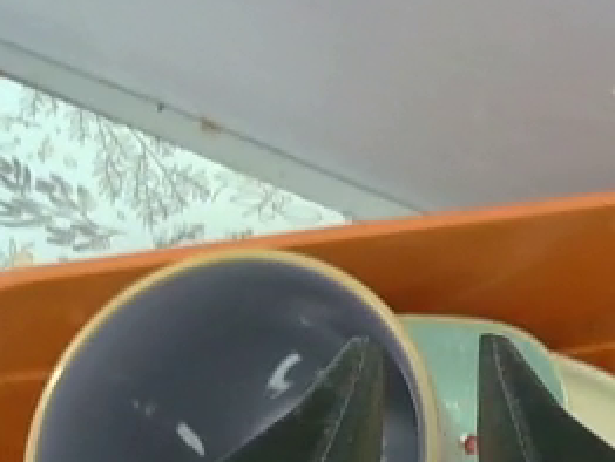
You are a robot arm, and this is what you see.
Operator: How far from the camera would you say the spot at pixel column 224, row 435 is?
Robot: Around 218 mm
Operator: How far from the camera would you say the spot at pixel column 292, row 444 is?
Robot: Around 98 mm
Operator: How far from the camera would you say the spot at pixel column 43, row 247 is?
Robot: Around 499 mm
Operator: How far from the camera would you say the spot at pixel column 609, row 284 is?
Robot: Around 317 mm
